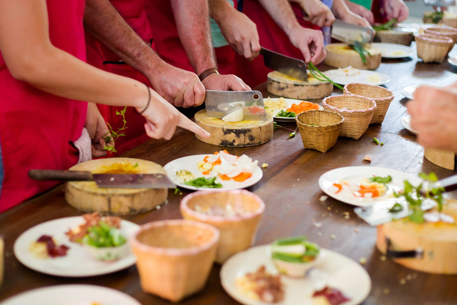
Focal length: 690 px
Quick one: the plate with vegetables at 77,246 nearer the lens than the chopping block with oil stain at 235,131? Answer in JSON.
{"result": true}
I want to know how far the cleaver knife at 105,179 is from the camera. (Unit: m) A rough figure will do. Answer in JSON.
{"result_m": 1.5}
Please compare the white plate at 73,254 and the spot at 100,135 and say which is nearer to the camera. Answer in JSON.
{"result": "white plate at 73,254"}
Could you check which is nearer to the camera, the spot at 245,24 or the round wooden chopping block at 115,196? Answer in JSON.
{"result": "round wooden chopping block at 115,196"}
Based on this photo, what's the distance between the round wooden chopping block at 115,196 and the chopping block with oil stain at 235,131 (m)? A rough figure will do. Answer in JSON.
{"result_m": 0.5}
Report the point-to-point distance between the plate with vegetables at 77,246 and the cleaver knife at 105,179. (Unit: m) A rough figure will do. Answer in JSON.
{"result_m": 0.2}
